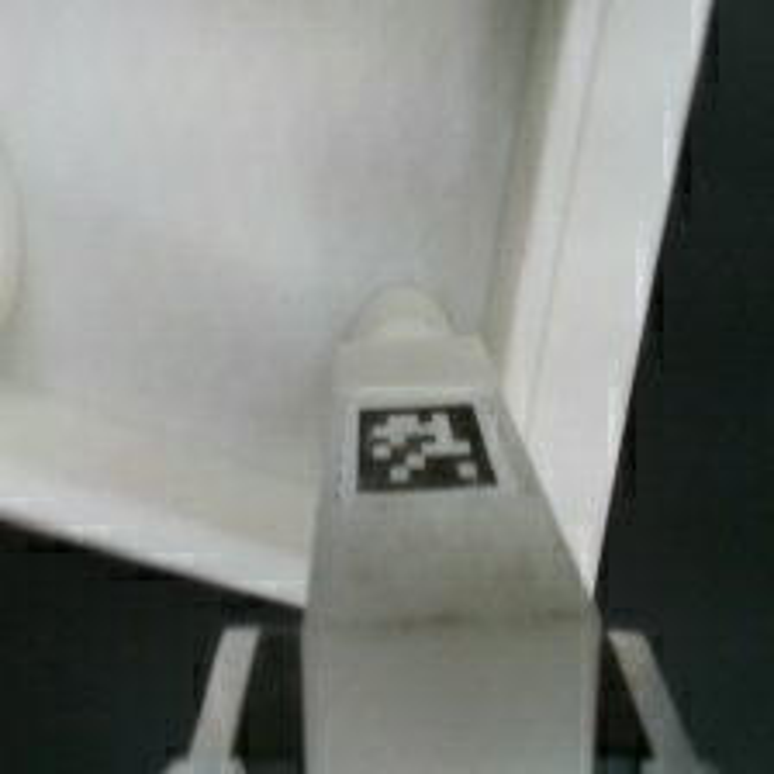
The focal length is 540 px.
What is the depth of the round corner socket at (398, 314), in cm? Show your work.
Real span ≈ 2.1 cm
Edge pixels: (361, 314), (440, 314)
Span in the image = 440 - 361 = 79 px
Depth = focal length * real span / span in the image = 540 * 2.1 / 79 = 14.4 cm
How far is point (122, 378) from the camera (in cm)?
14.3
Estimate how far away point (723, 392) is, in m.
0.151
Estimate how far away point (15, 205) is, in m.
0.136
